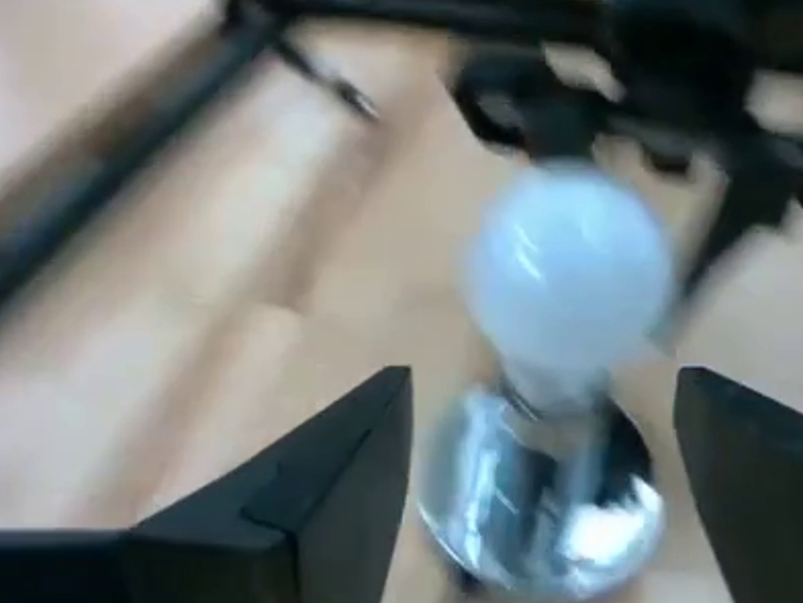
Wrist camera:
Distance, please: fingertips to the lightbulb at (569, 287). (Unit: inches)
2.4 inches
